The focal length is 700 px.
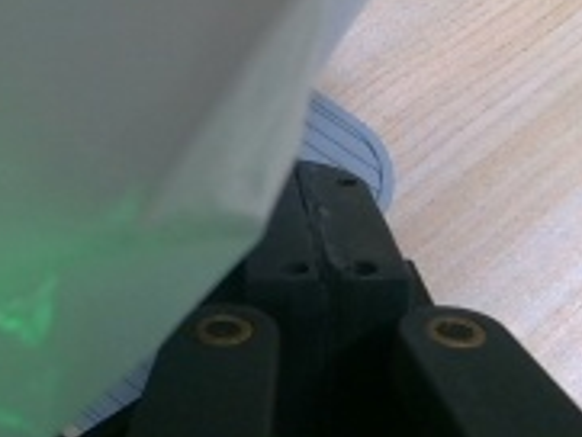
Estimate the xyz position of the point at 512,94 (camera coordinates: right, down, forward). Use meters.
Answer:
(0.043, -0.024, 0.138)

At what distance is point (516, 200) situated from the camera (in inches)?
5.15

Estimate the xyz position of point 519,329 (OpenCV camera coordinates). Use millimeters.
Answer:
(39, 19, 123)

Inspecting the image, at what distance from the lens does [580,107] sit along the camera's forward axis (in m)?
0.137

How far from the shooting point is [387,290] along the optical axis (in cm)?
7.7

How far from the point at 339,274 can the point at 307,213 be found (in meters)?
0.014

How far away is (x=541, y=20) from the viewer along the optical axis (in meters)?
0.144

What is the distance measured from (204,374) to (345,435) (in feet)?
0.075

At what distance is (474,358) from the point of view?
0.220 feet

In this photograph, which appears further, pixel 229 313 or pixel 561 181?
pixel 561 181

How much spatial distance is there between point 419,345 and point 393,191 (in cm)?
6.5

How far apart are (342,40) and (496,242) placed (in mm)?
49

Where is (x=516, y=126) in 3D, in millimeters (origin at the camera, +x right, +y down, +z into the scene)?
(43, -18, 136)

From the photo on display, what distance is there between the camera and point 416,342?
0.230ft

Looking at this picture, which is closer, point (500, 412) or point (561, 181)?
point (500, 412)

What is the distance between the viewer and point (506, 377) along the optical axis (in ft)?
0.210

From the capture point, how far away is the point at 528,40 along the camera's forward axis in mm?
142

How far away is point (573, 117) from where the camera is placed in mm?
136

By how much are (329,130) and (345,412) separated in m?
0.058
